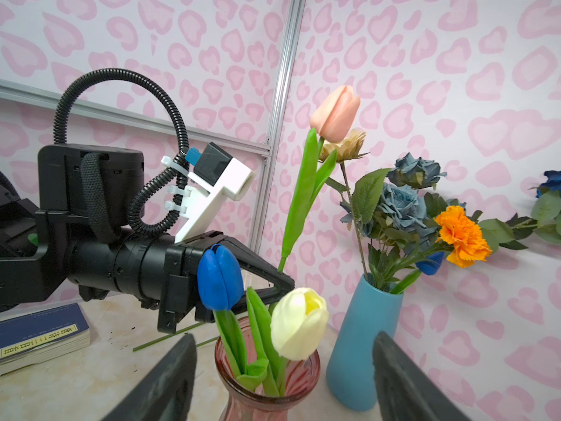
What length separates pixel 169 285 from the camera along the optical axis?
0.179 metres

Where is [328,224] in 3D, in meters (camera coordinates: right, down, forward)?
(0.137, 0.036, 0.668)

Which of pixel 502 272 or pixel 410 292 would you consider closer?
pixel 502 272

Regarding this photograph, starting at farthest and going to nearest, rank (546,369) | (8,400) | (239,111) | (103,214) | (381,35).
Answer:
(239,111)
(381,35)
(546,369)
(8,400)
(103,214)

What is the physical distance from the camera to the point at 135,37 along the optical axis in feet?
1.762

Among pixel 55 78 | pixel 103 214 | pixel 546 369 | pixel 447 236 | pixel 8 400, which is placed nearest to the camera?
pixel 103 214

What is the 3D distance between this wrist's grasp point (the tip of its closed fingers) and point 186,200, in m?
0.163

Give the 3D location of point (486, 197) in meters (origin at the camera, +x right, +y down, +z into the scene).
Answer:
(0.372, -0.022, 0.421)

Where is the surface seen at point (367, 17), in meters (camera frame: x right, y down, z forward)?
(0.222, -0.458, 0.596)

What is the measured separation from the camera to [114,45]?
0.519 metres

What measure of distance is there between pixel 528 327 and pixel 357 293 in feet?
0.899

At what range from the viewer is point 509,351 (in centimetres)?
39.0

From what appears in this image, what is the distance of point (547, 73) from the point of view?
0.371 metres

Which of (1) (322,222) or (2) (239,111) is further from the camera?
(2) (239,111)

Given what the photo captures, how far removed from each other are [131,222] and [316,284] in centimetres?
57.7

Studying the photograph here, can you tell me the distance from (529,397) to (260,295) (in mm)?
495

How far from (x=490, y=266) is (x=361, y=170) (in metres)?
0.315

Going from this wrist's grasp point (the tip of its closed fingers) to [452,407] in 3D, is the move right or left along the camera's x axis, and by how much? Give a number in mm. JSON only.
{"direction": "right", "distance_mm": 44}

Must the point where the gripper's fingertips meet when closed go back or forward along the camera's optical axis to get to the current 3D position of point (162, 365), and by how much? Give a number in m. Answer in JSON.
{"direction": "back", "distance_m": 0.019}

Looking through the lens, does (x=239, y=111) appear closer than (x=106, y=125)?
No

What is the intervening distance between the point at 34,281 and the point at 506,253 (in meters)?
0.616

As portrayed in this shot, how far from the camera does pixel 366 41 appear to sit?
0.599 m

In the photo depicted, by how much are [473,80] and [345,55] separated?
32.2 cm

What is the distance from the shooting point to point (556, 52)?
36.5 centimetres

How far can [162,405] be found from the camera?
0.069 m

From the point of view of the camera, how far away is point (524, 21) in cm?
39.3

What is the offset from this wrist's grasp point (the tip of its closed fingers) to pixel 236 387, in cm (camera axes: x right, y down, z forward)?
(-3.4, 7.6, 8.6)
